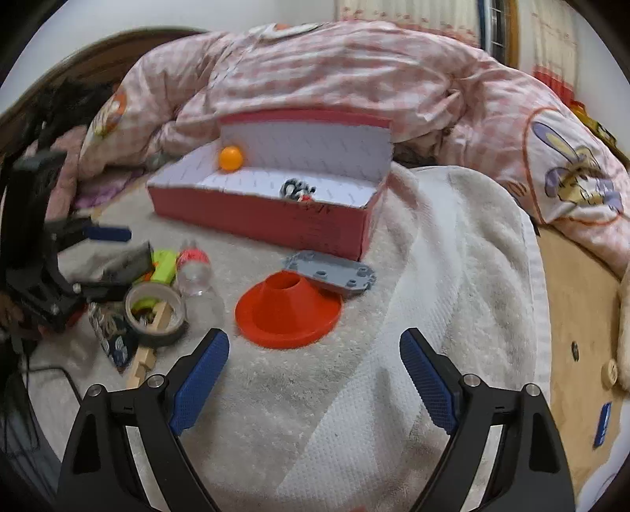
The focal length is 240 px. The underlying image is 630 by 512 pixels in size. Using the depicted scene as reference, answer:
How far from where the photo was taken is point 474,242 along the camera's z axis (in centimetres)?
21.0

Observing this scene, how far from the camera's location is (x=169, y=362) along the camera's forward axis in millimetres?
133

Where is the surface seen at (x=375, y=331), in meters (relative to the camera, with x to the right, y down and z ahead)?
(0.037, 0.041, 0.142)

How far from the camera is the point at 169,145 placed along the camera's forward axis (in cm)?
38.7

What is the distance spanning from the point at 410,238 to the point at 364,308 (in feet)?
0.318

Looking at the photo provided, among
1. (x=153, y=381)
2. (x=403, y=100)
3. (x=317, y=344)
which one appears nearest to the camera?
(x=153, y=381)

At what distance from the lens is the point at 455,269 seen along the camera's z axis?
0.548ft

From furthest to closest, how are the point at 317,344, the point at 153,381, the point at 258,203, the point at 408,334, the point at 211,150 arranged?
the point at 211,150 → the point at 258,203 → the point at 317,344 → the point at 408,334 → the point at 153,381

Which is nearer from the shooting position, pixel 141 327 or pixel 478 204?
pixel 141 327

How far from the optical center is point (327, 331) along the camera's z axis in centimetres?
13.9

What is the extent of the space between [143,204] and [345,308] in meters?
0.354

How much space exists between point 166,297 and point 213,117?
0.318 meters

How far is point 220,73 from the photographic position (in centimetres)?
31.1

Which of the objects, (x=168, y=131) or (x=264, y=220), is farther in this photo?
(x=168, y=131)

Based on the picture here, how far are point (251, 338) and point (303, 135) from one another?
0.907 ft

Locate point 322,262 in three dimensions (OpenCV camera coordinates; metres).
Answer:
(0.006, -0.002, 0.188)

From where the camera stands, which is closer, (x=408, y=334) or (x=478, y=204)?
(x=408, y=334)

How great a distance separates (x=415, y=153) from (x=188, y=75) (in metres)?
0.513

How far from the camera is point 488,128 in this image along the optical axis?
10.18 inches

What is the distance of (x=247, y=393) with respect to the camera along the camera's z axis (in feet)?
0.392

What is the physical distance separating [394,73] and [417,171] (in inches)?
5.87

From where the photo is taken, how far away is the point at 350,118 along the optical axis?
10.21 inches

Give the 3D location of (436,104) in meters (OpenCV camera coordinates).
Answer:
(0.186, -0.245, 0.277)
